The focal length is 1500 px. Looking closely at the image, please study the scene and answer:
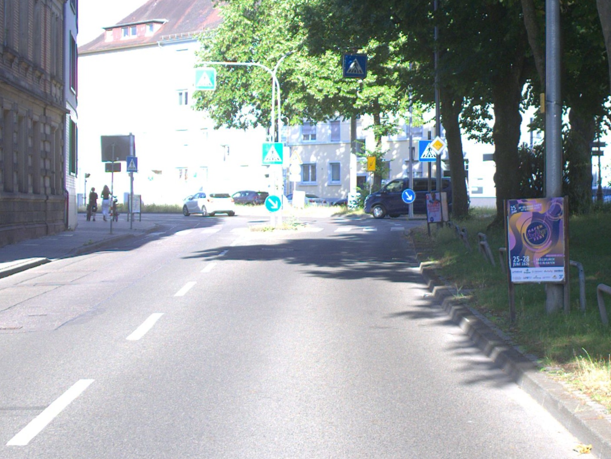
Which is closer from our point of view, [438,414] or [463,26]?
[438,414]

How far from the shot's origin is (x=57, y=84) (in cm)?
4643

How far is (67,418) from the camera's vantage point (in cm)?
950

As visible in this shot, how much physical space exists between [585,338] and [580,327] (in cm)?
47

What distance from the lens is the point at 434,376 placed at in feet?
39.2

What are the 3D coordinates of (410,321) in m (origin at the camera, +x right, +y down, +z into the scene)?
(1.18, 1.02, 16.71)

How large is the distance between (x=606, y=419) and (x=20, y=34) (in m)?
33.0

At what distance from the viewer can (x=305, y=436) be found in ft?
29.8

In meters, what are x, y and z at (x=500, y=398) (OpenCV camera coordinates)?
(1.38, 1.19, 10.62)

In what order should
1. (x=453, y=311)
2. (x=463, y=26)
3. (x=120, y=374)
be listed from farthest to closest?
(x=463, y=26), (x=453, y=311), (x=120, y=374)

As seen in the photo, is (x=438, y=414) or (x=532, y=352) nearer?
(x=438, y=414)

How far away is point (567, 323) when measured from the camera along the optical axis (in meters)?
14.4

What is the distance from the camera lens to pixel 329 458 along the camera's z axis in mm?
8411

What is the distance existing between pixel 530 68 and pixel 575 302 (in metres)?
23.2

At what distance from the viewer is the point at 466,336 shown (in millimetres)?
15267

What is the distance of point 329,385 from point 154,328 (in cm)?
437

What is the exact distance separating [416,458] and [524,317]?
7.47 metres

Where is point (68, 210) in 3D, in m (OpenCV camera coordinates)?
(-7.67, -0.60, 48.46)

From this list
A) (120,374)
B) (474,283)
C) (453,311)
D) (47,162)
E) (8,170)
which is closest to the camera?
(120,374)

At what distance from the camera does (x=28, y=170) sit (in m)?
40.8

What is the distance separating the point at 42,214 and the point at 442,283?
22.3m

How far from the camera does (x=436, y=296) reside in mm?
20565

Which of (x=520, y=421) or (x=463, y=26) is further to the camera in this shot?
(x=463, y=26)
